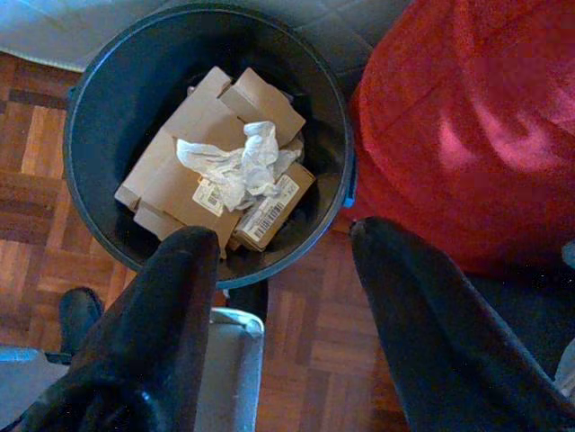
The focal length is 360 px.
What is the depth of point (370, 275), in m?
0.091
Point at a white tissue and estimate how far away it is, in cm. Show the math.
Position in the image: (244, 173)
Endpoints: (203, 176), (300, 153)
Size in the image = sqrt((300 - 203)^2 + (176 - 153)^2) = 100 px
Physical size ≈ 14.1 cm
Depth = focal length * physical size / size in the image = 360 * 14.1 / 100 = 50.8 cm
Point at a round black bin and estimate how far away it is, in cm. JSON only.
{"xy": [135, 85], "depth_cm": 42.2}
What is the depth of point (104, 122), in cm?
41.5
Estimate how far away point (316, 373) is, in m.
0.644
